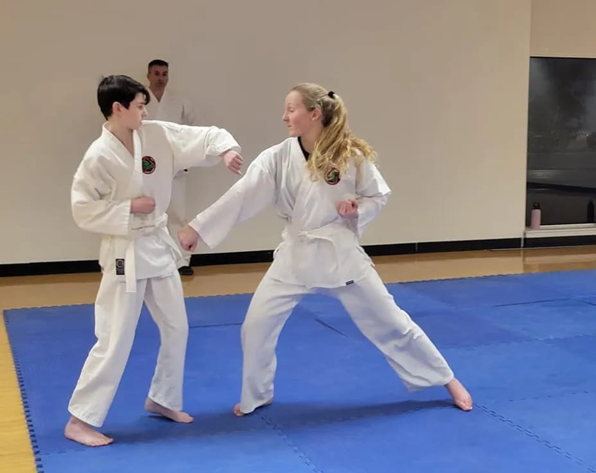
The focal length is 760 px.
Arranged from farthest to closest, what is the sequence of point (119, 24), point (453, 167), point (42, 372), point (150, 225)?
point (453, 167), point (119, 24), point (42, 372), point (150, 225)

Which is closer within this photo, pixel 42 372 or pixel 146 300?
pixel 146 300

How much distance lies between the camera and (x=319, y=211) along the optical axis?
3268 millimetres

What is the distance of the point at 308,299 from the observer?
5.68m

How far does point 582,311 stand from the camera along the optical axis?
207 inches

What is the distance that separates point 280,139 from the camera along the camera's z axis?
7273 mm

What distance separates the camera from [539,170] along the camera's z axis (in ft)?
28.1

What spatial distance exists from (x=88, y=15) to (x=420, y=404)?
4707 mm

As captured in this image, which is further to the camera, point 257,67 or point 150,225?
point 257,67

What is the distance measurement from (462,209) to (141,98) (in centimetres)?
553

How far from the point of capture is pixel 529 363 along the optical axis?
4.08 meters

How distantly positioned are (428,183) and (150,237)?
5.18 meters

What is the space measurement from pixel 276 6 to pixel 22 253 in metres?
3.19

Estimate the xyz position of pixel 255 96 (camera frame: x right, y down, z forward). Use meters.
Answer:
(-0.39, -1.31, 7.14)

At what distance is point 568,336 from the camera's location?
15.1 feet

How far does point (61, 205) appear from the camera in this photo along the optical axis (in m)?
6.69

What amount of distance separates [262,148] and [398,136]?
1.43 m

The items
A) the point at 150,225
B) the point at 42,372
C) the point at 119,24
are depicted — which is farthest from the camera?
the point at 119,24

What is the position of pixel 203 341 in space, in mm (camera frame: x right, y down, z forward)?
(-567, 628, 4570)

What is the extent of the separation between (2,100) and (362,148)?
13.8 ft

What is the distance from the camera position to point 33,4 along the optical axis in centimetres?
639

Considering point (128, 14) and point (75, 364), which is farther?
point (128, 14)

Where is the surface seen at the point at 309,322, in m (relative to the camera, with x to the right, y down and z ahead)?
(0.08, 0.56, 4.96)
